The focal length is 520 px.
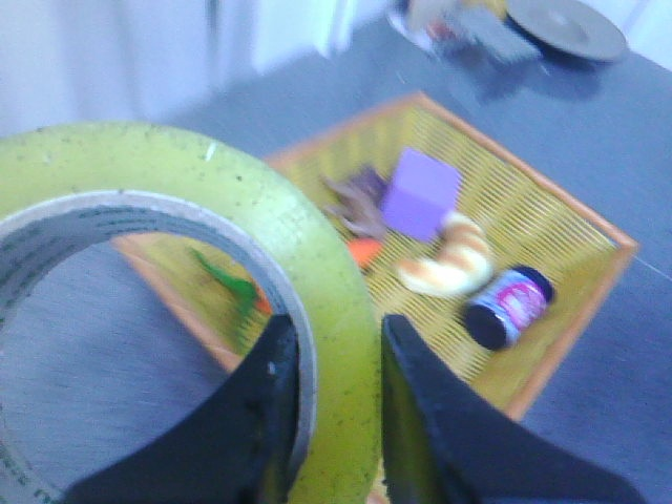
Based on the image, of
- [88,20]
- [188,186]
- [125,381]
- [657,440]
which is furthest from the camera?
[657,440]

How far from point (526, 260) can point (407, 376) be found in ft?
1.60

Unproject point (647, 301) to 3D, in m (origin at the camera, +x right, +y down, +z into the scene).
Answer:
(0.333, 0.076, 0.560)

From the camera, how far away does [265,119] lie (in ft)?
2.00

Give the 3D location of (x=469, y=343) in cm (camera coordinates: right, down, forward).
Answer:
(12.3, 10.4, 47.9)

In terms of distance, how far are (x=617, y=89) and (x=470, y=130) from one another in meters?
0.43

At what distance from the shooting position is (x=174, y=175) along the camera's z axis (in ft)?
0.33

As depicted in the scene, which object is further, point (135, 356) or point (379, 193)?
point (379, 193)

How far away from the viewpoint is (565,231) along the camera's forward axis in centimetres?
52.4

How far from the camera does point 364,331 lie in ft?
0.35

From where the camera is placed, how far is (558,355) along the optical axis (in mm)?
412

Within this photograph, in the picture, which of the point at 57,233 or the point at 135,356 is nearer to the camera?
the point at 57,233

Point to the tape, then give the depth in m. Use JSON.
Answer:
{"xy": [158, 210], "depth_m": 0.101}

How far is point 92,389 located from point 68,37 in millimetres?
277

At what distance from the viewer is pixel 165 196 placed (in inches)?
3.96

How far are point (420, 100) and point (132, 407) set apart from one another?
417 millimetres

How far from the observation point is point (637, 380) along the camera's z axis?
0.50 metres

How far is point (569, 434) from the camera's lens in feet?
1.47
